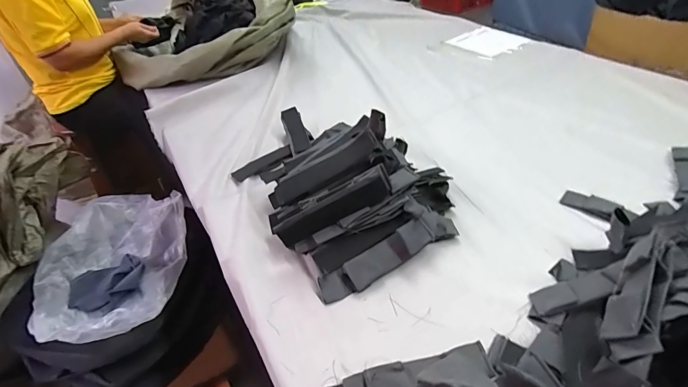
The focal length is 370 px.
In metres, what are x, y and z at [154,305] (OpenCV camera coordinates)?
(-0.427, 0.252, 0.840)

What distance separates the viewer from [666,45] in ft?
5.533

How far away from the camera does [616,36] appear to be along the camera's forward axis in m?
1.846

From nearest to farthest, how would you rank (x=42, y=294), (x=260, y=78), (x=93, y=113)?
1. (x=42, y=294)
2. (x=260, y=78)
3. (x=93, y=113)

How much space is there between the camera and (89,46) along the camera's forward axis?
4.067 ft

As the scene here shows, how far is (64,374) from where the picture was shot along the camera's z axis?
32.42 inches

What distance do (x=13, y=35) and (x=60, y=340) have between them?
933 mm

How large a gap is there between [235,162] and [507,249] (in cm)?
59.4

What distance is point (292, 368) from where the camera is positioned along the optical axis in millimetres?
483

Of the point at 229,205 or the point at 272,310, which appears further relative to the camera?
the point at 229,205

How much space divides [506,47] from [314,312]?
46.44 inches

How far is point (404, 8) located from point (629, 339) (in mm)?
1639

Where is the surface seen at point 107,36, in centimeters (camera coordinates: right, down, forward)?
(-83.7, -55.8, 132.4)

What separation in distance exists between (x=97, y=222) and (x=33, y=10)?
2.221 ft

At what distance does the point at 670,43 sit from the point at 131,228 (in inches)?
89.42

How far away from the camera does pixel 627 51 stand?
5.940ft

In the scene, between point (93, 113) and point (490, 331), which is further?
point (93, 113)

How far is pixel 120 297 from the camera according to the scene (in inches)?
35.22

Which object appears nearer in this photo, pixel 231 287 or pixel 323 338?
pixel 323 338

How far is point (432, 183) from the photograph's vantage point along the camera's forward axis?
68.0 cm

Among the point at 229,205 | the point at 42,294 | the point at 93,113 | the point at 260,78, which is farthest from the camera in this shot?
the point at 93,113

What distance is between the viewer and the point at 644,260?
42.9 cm

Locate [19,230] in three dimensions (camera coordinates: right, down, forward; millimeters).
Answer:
(-852, 96, 981)
